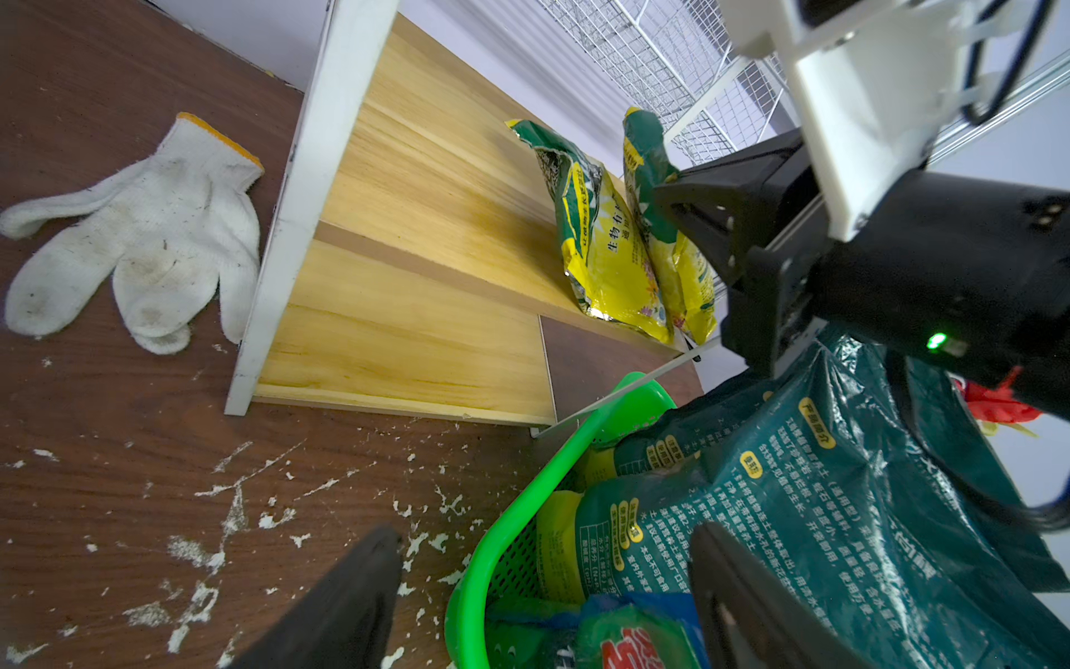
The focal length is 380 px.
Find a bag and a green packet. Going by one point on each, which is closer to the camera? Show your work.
Bag: at (685, 275), depth ≈ 25.5 cm
Green packet: at (822, 486), depth ≈ 22.0 cm
Comparison: 22.0 < 25.5
Closer: green packet
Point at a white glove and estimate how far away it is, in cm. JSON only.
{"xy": [173, 228], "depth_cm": 27.7}
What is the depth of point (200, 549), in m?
0.228
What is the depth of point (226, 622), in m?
0.222
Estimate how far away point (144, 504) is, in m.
0.221
